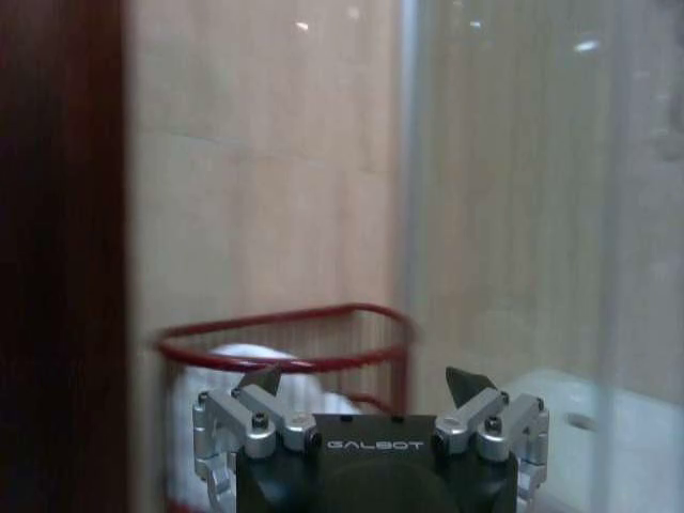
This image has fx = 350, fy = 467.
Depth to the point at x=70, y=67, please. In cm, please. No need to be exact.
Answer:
36 centimeters
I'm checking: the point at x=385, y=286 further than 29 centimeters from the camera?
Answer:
yes
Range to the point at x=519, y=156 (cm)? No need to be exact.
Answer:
101 centimeters
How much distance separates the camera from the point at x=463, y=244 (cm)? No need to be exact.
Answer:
77 centimeters
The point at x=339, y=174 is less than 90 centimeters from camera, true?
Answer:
yes
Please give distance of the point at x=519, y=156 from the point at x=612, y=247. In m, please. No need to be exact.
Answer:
0.40 meters
